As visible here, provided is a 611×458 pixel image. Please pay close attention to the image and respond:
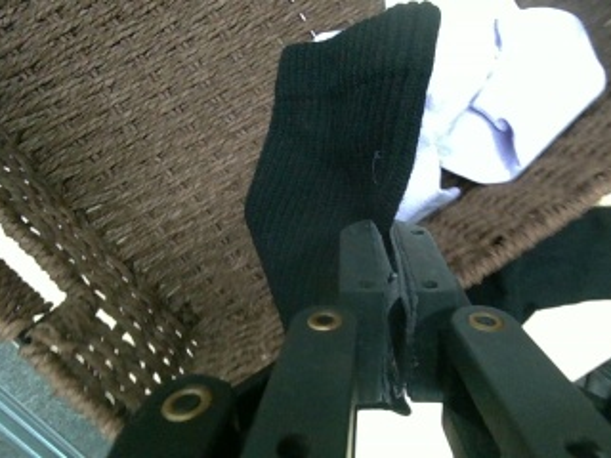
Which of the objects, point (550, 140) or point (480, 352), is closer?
point (480, 352)

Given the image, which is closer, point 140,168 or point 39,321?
point 39,321

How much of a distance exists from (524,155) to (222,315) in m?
0.223

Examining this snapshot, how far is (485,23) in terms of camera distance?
25.0cm

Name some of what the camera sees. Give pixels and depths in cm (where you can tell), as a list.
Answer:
- pale socks (499,86): 24.3 cm
- ribbed black sock (338,161)
- basket floor (111,144): 26.7 cm

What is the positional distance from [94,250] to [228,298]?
3.47 inches

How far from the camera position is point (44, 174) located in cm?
26.7

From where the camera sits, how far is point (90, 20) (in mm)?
250

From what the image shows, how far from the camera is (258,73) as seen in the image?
263 millimetres

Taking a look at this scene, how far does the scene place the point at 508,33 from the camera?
245 millimetres

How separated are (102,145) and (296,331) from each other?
0.794 ft

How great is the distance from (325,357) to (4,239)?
0.214 meters

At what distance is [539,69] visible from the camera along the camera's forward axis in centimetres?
24.3

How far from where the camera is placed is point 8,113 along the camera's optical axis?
259 millimetres

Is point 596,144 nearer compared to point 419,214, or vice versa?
point 596,144

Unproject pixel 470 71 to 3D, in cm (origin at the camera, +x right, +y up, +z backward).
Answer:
(10.2, 9.7, -24.7)

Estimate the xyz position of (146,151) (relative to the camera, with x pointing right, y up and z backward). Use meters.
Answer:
(-0.099, 0.049, -0.270)

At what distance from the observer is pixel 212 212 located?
0.282m
